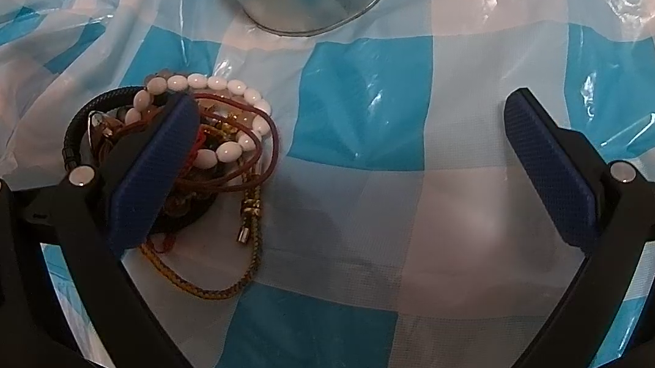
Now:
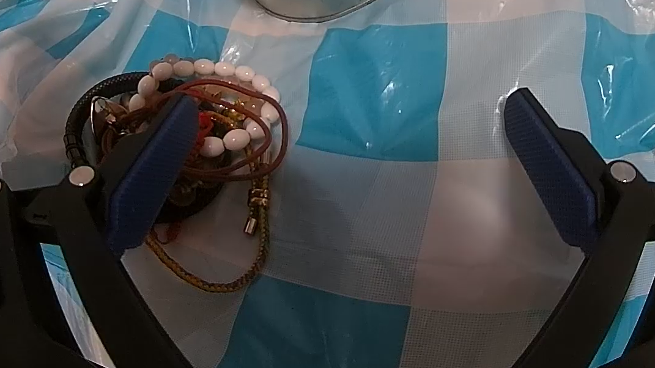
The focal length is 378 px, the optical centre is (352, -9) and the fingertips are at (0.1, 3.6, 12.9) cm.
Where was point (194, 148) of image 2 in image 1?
[188, 161]
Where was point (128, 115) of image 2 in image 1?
[124, 129]
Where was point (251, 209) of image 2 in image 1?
[244, 219]
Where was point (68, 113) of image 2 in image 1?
[66, 127]
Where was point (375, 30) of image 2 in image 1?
[362, 44]
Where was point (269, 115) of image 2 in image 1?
[260, 128]
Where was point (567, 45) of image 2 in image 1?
[550, 55]
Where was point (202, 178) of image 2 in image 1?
[195, 189]
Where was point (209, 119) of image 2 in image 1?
[202, 132]
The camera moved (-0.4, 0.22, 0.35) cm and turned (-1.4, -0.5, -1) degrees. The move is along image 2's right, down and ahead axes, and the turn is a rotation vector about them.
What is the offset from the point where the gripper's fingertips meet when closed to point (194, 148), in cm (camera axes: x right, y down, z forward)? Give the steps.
Same point in image 1: (188, 161)
Lens distortion: too large to triangulate
Estimated depth ≈ 11.8 cm
Right of the camera ≈ -5.6 cm
Down from the camera ≈ 5.6 cm
From the fingertips = (right, down, depth) - fingertips = (-5.6, 5.6, 11.8) - (0.1, 3.6, 12.9) = (-5.7, 2.0, -1.1) cm
Is that point where the fingertips would close? no
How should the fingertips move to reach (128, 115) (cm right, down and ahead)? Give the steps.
Same point in image 1: (124, 129)
Lens distortion: too large to triangulate
Estimated depth ≈ 12.8 cm
Right of the camera ≈ -9.1 cm
Down from the camera ≈ 5.1 cm
From the fingertips = (right, down, depth) - fingertips = (-9.1, 5.1, 12.8) - (0.1, 3.6, 12.9) = (-9.2, 1.5, -0.1) cm
Is that point where the fingertips would close? no
